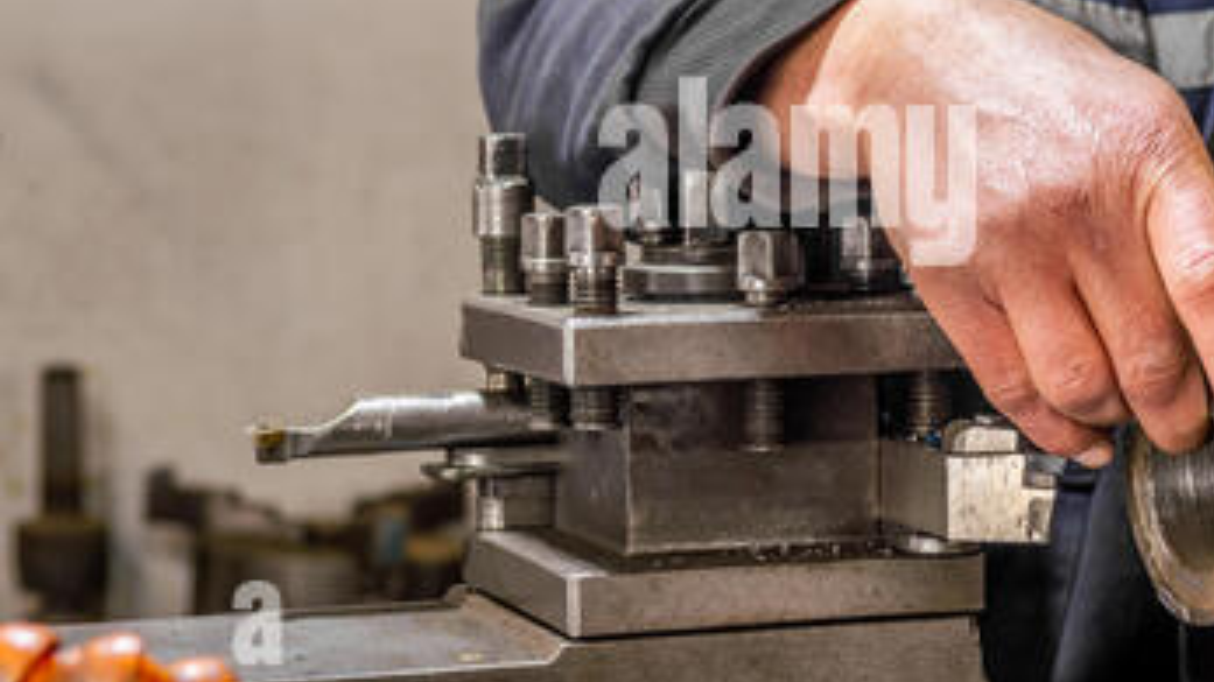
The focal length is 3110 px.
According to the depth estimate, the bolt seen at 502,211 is 4.0 ft from the camera.
